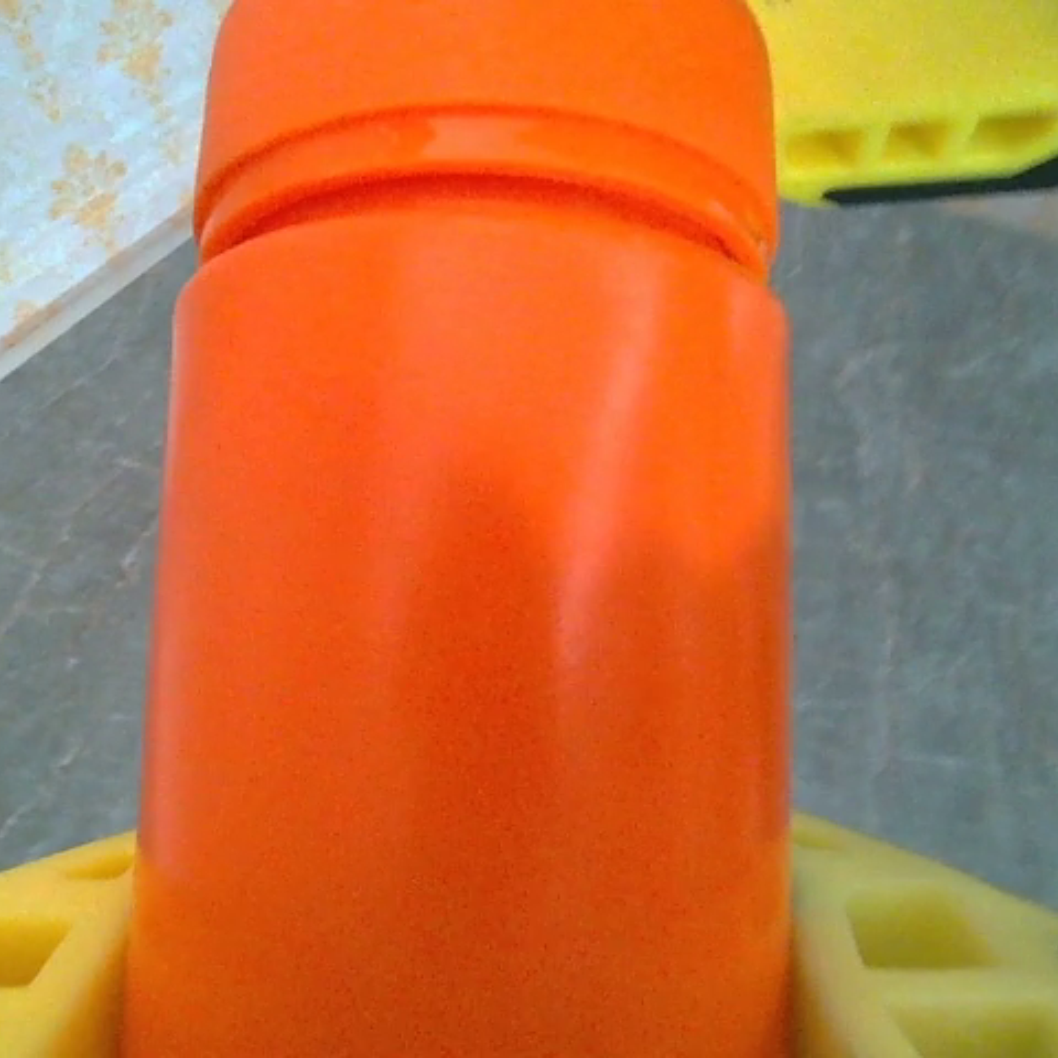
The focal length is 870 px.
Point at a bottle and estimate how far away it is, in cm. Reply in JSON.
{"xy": [459, 596], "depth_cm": 5.3}
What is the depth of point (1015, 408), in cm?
43.5
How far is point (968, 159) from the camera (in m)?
0.12
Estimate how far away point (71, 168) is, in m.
0.51
